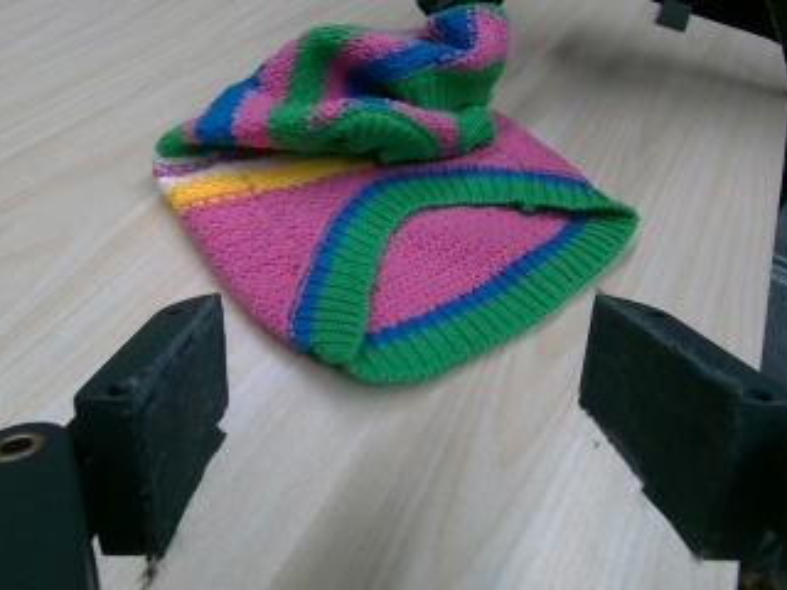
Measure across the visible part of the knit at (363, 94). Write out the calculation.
Real size ≈ 12.9 cm
Edges: (191, 121), (497, 74)
Apparent size = √((497 - 191)² + (121 - 74)²) = 310 px
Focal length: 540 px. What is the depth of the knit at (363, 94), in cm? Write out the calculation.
Distance from the camera = focal length · real size / apparent size = 540 · 12.9 / 310 = 22.5 cm
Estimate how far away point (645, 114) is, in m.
0.292
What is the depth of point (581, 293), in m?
0.205
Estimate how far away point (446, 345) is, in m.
0.178
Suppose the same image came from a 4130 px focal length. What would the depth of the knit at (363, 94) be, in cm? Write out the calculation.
Distance from the camera = focal length · real size / apparent size = 4130 · 12.9 / 310 = 171.9 cm
